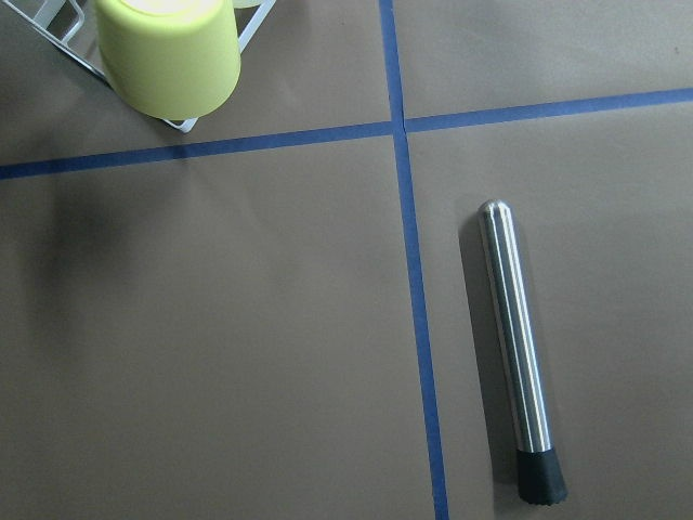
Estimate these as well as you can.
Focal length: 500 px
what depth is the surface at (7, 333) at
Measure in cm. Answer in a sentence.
Relative to the camera, the surface at (7, 333) sits at a depth of 36.1 cm.
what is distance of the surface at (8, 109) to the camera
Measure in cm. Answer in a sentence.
In this image, the depth of the surface at (8, 109) is roughly 36.1 cm.
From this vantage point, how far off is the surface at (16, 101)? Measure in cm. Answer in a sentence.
Judging by eye, the surface at (16, 101) is 36.1 cm from the camera.
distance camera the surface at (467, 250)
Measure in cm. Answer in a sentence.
The surface at (467, 250) appears at a camera distance of 36.1 cm.
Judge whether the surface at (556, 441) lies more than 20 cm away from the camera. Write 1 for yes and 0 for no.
1
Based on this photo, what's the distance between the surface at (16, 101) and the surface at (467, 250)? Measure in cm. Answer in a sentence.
The direct distance between the surface at (16, 101) and the surface at (467, 250) works out to 34.2 cm.
